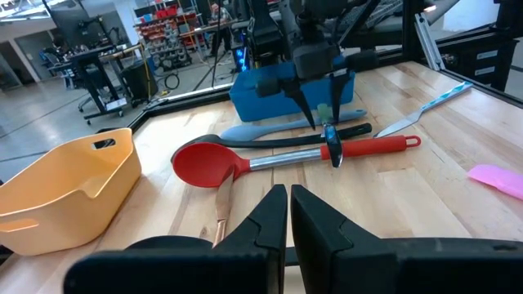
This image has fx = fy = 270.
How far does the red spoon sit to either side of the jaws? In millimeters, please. left 97 mm
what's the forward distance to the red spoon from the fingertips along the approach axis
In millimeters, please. 259 mm
